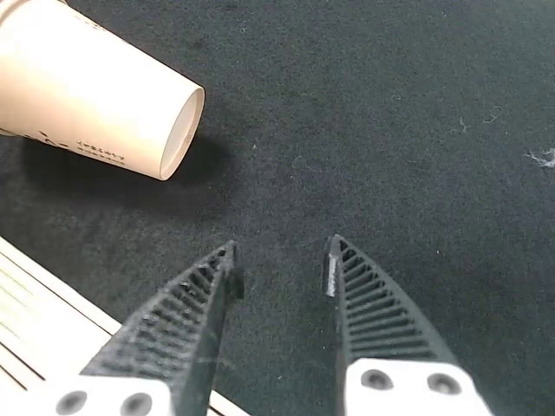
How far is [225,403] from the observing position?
174 mm

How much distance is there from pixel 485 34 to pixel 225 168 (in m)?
0.22

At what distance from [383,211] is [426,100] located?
0.09m

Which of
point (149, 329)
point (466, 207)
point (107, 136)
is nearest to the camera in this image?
point (149, 329)

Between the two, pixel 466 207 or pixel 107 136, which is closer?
pixel 107 136

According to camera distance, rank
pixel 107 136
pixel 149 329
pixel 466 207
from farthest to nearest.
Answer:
pixel 466 207 > pixel 107 136 > pixel 149 329

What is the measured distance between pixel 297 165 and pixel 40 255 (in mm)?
144

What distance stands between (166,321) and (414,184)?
0.18 metres

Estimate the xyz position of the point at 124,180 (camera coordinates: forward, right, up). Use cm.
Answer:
(21.8, -8.2, 1.2)

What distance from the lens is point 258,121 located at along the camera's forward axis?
0.24 m

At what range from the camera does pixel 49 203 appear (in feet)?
0.69

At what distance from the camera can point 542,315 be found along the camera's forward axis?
0.669ft

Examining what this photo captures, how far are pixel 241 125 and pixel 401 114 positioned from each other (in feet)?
0.34

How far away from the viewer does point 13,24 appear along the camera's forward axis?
0.16 m

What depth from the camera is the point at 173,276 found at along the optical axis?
19.8 cm

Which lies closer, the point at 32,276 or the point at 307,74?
the point at 32,276

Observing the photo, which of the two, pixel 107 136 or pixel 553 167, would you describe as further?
pixel 553 167

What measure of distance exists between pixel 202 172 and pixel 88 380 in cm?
15.4

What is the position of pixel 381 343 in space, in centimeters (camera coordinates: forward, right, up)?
(9.2, 2.5, -3.3)

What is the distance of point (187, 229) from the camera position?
0.686 ft

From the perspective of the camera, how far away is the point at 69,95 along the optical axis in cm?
16.8

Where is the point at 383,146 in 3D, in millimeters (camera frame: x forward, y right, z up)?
(242, 68, 35)

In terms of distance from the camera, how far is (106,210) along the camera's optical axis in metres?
0.21
